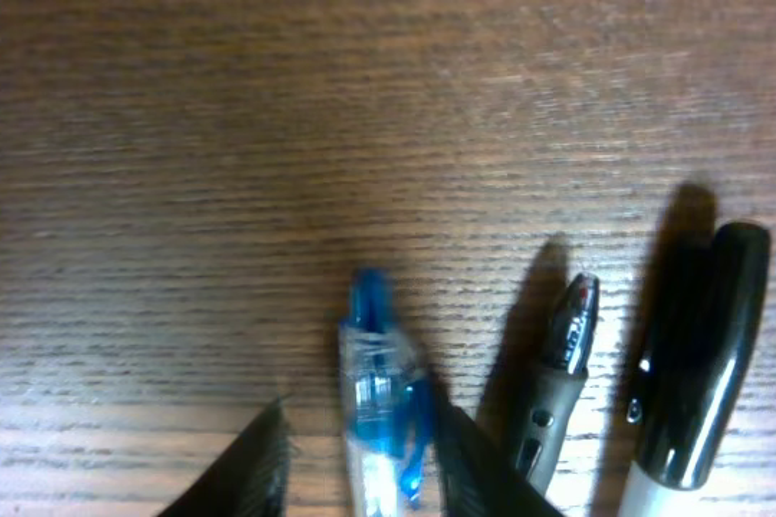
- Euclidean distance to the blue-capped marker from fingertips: 17 mm
